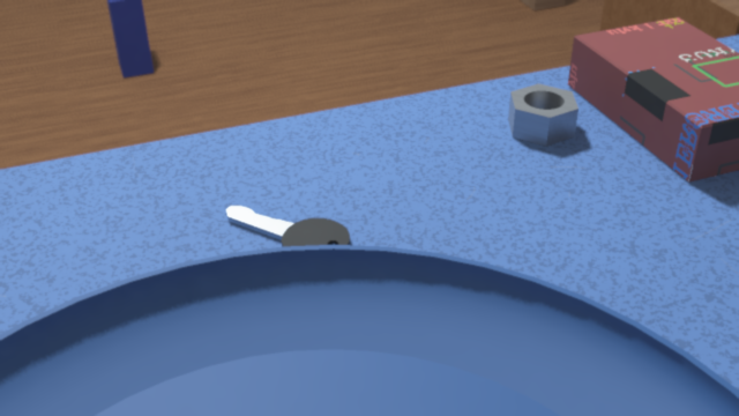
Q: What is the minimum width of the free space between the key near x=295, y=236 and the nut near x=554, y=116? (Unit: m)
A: 0.094
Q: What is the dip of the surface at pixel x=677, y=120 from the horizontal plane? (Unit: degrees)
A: 90
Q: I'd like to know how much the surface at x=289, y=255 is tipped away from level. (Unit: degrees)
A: 73
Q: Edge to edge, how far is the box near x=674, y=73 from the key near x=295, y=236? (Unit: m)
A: 0.132
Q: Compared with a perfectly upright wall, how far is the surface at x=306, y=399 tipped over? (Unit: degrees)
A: 90
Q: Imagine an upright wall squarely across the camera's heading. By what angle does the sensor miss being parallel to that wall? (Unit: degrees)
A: 35
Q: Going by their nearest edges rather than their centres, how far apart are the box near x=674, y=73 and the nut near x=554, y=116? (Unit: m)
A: 0.016
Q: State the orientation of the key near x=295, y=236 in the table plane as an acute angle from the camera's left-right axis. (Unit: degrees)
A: 39
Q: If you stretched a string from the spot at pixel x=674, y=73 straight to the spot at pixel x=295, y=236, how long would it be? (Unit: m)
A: 0.170
